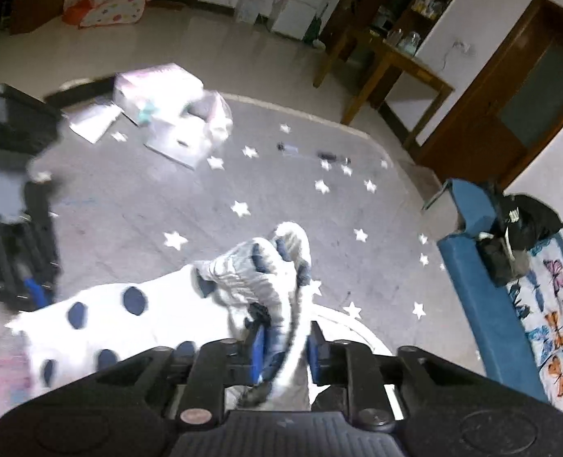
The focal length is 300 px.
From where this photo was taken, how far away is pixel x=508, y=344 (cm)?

98.0 cm

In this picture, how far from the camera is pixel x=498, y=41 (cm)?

167.0 cm

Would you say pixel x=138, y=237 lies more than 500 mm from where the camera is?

nope

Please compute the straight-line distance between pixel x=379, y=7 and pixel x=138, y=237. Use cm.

467.1 cm

